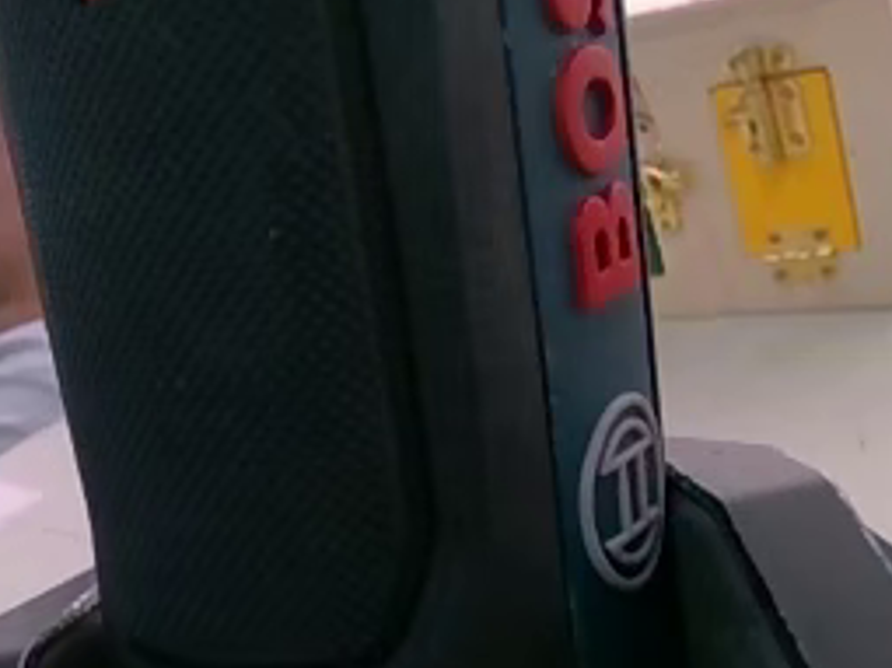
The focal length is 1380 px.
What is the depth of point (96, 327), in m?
0.074
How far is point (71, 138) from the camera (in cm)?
7.1
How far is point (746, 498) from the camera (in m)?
0.077
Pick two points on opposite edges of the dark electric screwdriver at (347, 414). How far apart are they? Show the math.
Actual size ≈ 3.2 cm
Edge pixels: (76, 447), (653, 379)
Size in pixels = √((653 - 76)² + (447 - 379)²) = 581 px
